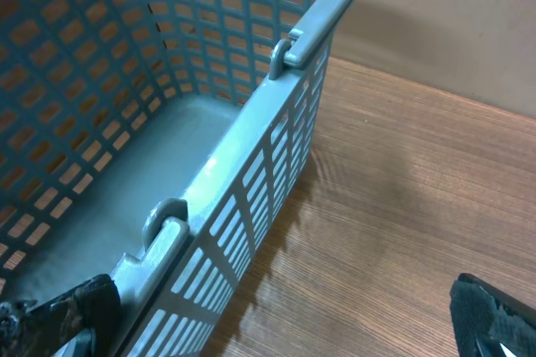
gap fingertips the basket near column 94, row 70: 38.0 centimetres.
